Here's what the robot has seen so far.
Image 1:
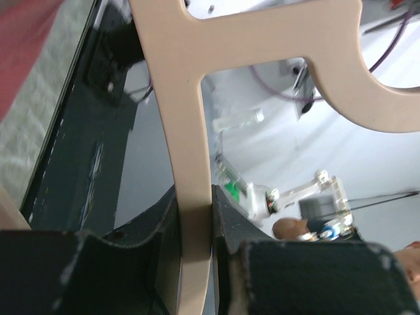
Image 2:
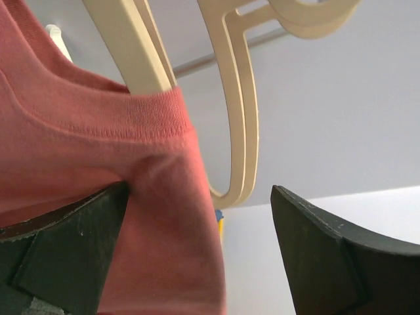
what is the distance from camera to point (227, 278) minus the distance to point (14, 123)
845 millimeters.

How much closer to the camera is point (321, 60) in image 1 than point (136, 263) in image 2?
72 millimeters.

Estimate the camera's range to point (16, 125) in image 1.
268 millimeters.

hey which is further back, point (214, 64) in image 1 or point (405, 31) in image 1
Point (405, 31) in image 1.

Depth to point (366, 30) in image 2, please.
511 millimeters.

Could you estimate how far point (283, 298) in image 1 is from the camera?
29 millimeters.

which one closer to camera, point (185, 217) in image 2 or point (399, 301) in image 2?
Point (399, 301) in image 2.

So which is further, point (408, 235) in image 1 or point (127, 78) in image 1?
Point (408, 235) in image 1.

